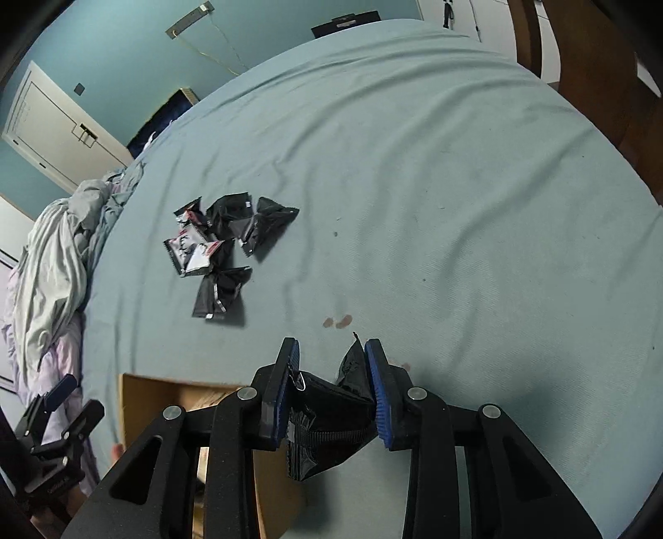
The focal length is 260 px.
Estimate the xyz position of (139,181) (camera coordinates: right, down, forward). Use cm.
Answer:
(-58.7, -30.4, 57.7)

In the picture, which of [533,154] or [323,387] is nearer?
[323,387]

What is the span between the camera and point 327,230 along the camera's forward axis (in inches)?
9.85

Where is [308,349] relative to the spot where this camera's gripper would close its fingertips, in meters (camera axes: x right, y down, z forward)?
(-0.021, 0.023, 0.087)

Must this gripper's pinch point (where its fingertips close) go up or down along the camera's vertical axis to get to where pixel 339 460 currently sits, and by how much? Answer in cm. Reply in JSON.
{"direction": "down", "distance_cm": 3.9}

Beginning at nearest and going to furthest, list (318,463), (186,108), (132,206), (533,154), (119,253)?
1. (318,463)
2. (533,154)
3. (119,253)
4. (132,206)
5. (186,108)

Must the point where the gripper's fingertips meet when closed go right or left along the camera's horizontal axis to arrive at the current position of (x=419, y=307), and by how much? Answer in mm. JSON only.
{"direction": "right", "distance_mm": 69}

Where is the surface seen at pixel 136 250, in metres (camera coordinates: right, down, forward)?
(-0.385, -0.060, 0.397)

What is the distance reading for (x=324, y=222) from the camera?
25.5 cm

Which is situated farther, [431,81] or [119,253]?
[119,253]

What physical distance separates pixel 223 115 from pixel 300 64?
0.768ft

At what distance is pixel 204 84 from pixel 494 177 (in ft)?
6.243

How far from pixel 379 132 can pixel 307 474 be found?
1.095 ft

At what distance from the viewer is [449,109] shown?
9.86 inches

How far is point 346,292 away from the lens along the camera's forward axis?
8.73 inches

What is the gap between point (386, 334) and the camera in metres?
0.197

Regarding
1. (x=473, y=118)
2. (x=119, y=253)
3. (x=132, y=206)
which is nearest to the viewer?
(x=473, y=118)

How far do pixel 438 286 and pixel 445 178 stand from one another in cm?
11.2

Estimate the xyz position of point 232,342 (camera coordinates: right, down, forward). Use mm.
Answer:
(-102, 64, 245)

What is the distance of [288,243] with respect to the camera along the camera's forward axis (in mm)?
262

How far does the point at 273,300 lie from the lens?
0.245 m

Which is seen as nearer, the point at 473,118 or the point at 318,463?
the point at 318,463

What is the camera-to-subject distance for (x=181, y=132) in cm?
59.6

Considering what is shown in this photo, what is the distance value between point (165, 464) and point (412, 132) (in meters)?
0.339

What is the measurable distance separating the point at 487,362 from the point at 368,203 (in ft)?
0.591

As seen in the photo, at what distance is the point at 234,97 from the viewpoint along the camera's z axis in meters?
0.525

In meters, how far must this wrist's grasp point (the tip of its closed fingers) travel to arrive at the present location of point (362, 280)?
0.101
